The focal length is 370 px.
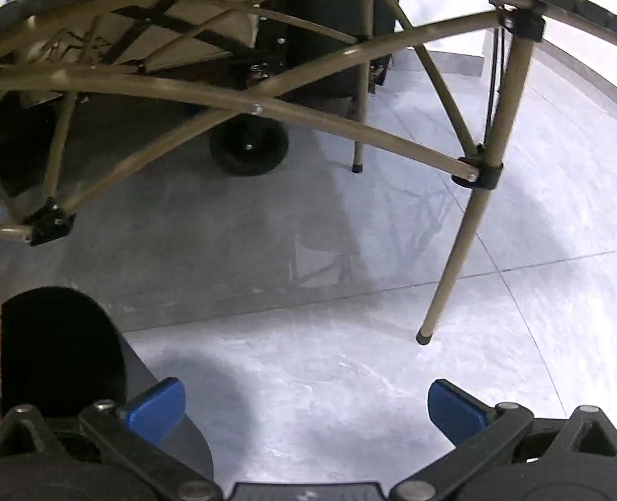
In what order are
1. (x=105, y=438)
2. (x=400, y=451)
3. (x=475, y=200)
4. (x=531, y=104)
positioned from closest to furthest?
1. (x=105, y=438)
2. (x=475, y=200)
3. (x=400, y=451)
4. (x=531, y=104)

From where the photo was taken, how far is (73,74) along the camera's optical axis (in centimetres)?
18.6

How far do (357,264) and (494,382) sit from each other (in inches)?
12.00

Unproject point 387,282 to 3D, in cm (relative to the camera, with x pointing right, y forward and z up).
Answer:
(13.3, 61.8, -5.3)

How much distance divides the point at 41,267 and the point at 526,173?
3.899 feet

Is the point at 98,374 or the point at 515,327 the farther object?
the point at 515,327

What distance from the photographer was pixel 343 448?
438mm

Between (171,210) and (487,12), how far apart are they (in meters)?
0.684

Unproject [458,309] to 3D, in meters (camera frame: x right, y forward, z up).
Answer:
(0.249, 0.580, -0.094)

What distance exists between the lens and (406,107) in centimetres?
105.5

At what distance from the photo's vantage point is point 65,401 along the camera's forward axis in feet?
1.124

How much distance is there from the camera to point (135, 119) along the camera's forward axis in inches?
41.40

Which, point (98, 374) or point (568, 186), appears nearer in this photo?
point (98, 374)

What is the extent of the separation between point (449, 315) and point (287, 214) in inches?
14.13

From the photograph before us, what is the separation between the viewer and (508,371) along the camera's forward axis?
0.501 meters

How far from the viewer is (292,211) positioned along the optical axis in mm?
732

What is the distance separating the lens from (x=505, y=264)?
646mm

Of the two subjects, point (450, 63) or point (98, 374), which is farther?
point (450, 63)

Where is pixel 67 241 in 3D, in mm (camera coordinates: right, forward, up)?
(-528, 701, 34)

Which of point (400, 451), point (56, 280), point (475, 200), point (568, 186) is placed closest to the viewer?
point (475, 200)

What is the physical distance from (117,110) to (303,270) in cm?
97.8

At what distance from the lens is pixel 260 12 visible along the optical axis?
0.513 metres

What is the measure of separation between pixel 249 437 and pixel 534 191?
842 mm
